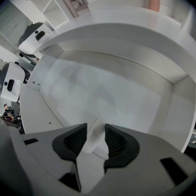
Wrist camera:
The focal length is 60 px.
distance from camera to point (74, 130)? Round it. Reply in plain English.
Estimated at 0.07 metres.

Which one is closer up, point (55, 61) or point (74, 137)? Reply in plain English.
Point (74, 137) is closer to the camera.

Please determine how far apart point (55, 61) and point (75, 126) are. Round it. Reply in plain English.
Close to 0.34 metres.

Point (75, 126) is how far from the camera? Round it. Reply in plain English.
That's 0.09 metres.

